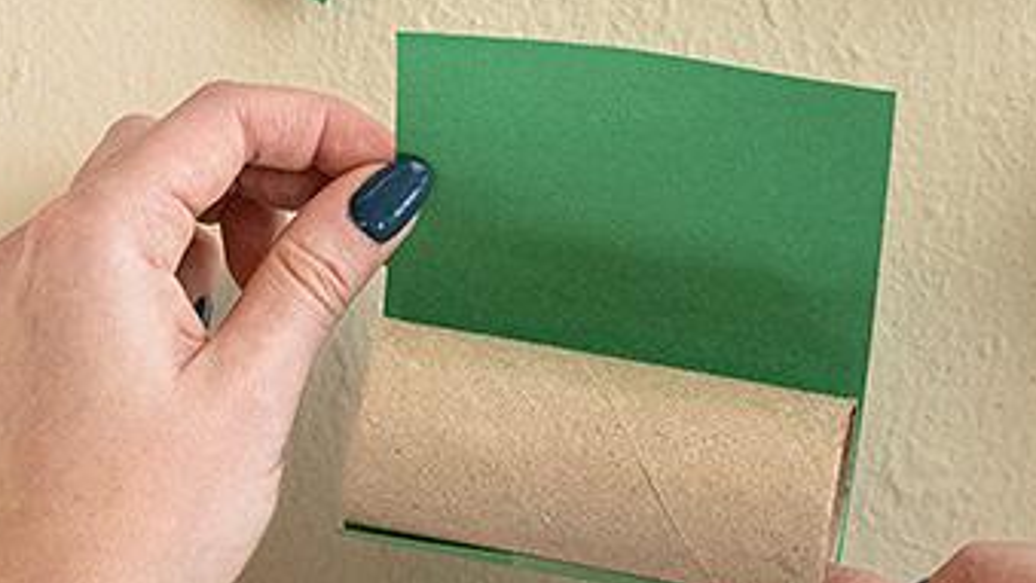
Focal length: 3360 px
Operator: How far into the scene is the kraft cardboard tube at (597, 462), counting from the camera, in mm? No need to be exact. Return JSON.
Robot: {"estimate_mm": 669}
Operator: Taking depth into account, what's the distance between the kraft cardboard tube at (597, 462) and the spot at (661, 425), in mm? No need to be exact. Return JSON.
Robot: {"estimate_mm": 15}
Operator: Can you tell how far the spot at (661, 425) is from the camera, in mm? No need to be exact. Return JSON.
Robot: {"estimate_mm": 670}
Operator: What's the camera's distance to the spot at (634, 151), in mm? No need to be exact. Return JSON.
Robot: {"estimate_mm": 682}
